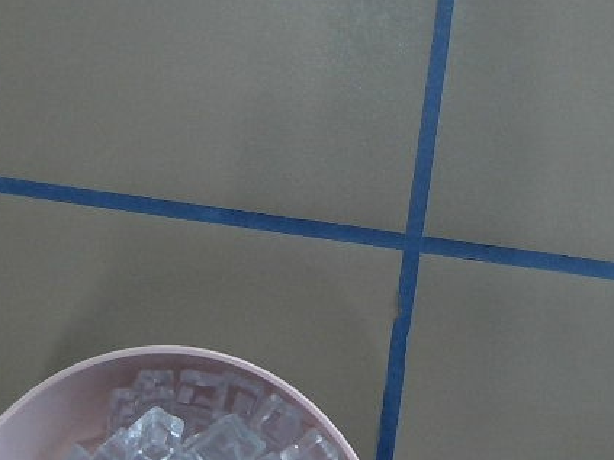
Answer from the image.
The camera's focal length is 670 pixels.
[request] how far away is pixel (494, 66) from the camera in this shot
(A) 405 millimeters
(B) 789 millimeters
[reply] A
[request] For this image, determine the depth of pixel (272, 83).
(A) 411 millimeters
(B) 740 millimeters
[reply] A
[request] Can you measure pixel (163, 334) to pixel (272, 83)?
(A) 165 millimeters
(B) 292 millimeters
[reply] A
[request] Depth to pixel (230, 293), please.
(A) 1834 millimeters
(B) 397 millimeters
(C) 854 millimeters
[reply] B
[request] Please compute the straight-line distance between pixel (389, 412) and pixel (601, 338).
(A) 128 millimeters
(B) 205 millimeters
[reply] A
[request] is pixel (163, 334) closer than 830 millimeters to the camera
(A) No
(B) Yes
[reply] B
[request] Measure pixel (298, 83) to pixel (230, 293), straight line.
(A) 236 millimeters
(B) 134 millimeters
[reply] B
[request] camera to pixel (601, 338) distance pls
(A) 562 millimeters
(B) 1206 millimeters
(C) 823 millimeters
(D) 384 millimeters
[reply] D
